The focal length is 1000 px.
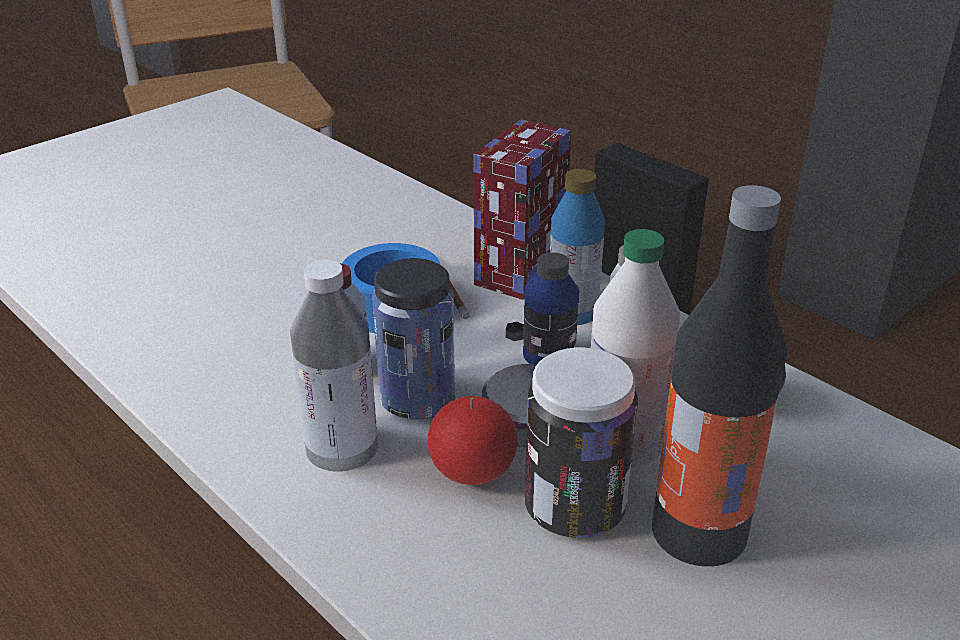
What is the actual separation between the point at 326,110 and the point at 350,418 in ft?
5.37

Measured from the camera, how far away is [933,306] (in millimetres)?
2479

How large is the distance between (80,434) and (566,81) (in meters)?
2.33

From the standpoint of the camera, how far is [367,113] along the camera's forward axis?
350.3 cm

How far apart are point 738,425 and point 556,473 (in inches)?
5.70

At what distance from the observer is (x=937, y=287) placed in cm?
254.1

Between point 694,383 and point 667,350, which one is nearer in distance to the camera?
point 694,383

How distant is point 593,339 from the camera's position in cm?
80.1

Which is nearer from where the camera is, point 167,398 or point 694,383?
point 694,383

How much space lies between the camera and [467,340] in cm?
102.3

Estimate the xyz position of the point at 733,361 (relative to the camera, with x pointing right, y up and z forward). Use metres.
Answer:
(0.170, -0.028, 0.666)

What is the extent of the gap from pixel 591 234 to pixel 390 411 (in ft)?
0.87

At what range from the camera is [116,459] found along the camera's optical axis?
6.635ft

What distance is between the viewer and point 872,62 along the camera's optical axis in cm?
208.8

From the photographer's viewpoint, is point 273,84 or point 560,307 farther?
point 273,84

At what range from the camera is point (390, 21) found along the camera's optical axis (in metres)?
4.35

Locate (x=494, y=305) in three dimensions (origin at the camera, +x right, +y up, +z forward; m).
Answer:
(0.016, 0.016, 1.076)

